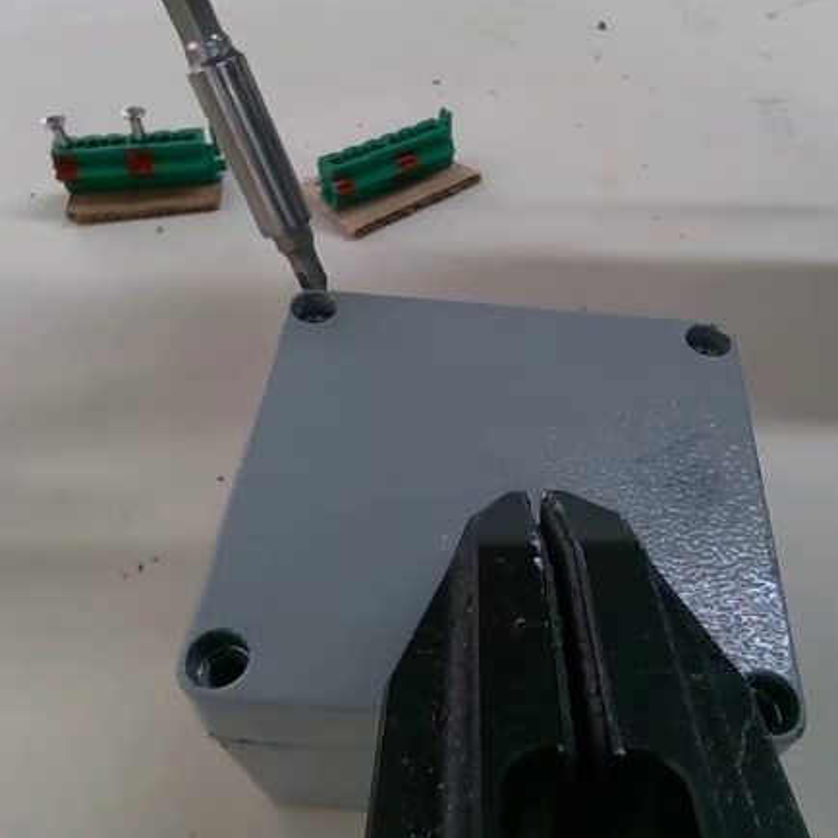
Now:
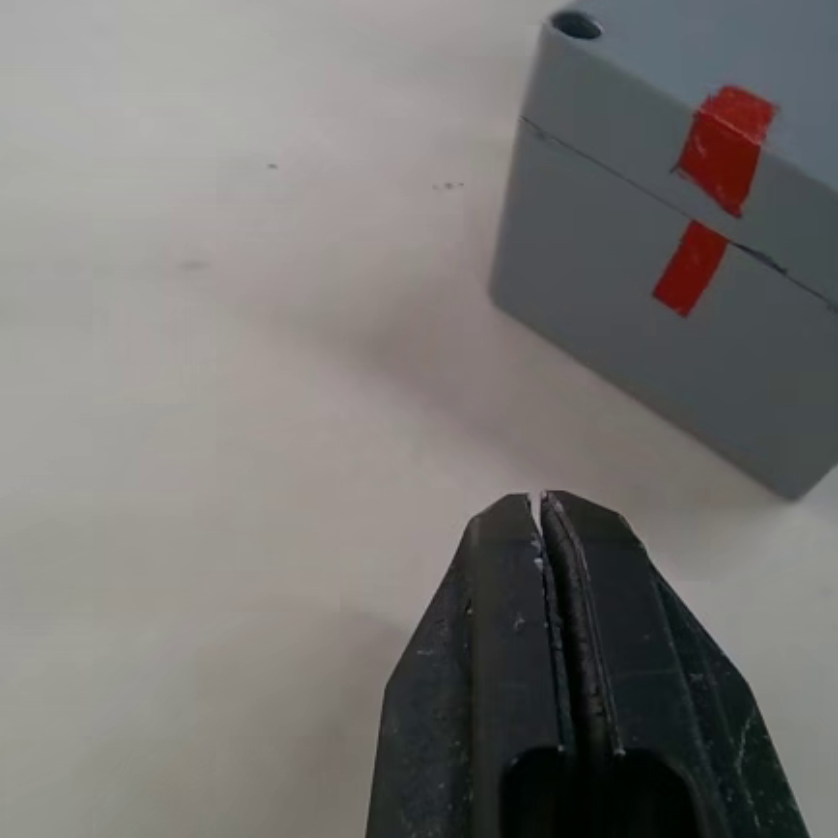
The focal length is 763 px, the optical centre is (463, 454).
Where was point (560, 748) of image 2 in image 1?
on the gripper
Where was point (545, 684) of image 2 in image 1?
on the gripper
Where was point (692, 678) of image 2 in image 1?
on the gripper
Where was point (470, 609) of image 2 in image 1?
on the gripper
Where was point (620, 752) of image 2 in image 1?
on the gripper
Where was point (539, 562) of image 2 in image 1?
on the gripper
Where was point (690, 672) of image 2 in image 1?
on the gripper
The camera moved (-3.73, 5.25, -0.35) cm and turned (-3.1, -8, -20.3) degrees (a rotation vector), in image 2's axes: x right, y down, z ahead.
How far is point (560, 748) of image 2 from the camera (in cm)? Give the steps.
Same point in image 1: it moves with the camera, so can't triangulate
Depth ≈ 5.7 cm
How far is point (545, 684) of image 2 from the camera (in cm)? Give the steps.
Same point in image 1: it moves with the camera, so can't triangulate
Depth ≈ 6.1 cm
